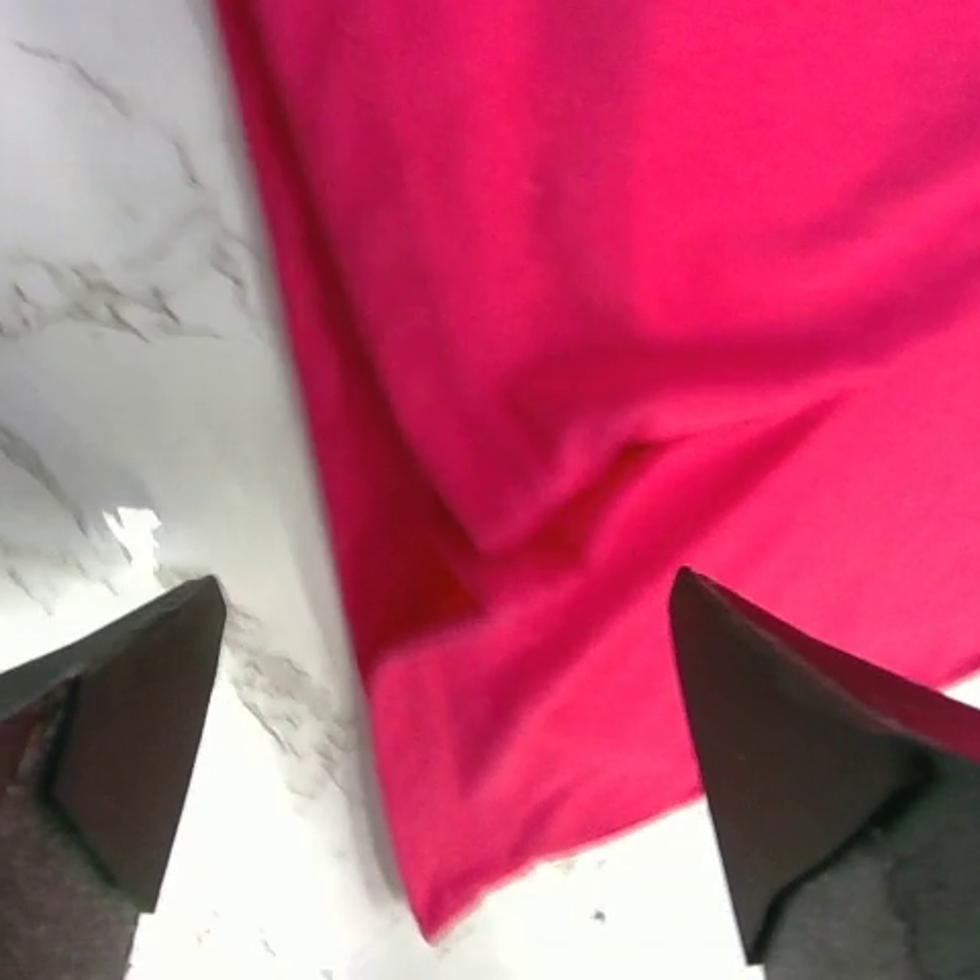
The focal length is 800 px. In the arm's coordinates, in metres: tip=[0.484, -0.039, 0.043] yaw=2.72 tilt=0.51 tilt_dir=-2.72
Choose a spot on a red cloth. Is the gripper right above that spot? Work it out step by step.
Red cloth: at (668, 284)
Spot straight below the gripper: (393, 515)
Offset right in the image ≈ 0.062 m
Offset up in the image ≈ 0.045 m
Image right, in the arm's axes = (cos(yaw), sin(yaw)) = (cos(2.72), sin(2.72)) = (-0.912, 0.409)
Image up, in the arm's axes = (-sin(yaw), cos(yaw)) = (-0.409, -0.912)
Move = offset right * image right + offset up * image up = 0.062 * (-0.912, 0.409) + 0.045 * (-0.409, -0.912) = (-0.075, -0.016) m
Target = tip + move = (0.484, -0.039) + (-0.075, -0.016) = (0.409, -0.055) m
Length of the move = sqrt((-0.075)^2 + (-0.016)^2) = 0.077 m
Lined up (within 0.02 m)? 0.077 >= 0.02, so no
